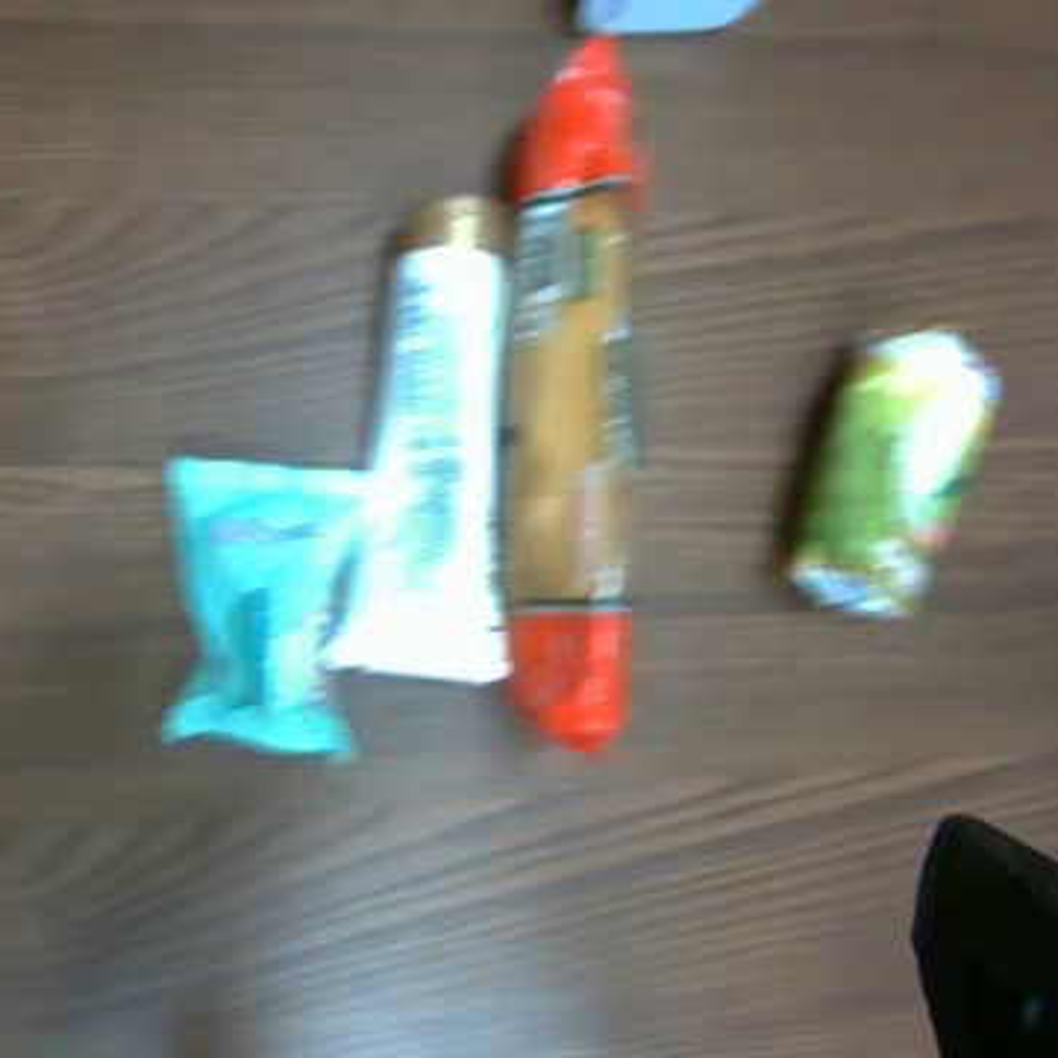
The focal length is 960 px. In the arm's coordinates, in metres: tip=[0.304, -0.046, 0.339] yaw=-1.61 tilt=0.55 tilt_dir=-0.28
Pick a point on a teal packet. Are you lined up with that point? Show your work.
Teal packet: at (268, 518)
Where the gripper would land: (285, 668)
Offset right in the image ≈ -0.009 m
Offset up in the image ≈ 0.065 m
Image right, in the arm's axes = (cos(yaw), sin(yaw)) = (cos(-1.61), sin(-1.61)) = (-0.039, -0.999)
Image up, in the arm's axes = (-sin(yaw), cos(yaw)) = (0.999, -0.039)
Move = offset right × image right + offset up × image up = -0.009 × (-0.039, -0.999) + 0.065 × (0.999, -0.039) = (0.065, 0.006) m
Target = tip + move = (0.304, -0.046) + (0.065, 0.006) = (0.369, -0.040) m
Length of the move = √(0.065² + 0.006²) = 0.065 m
Lined up (within 0.02 m)? 0.065 ≥ 0.02, so no
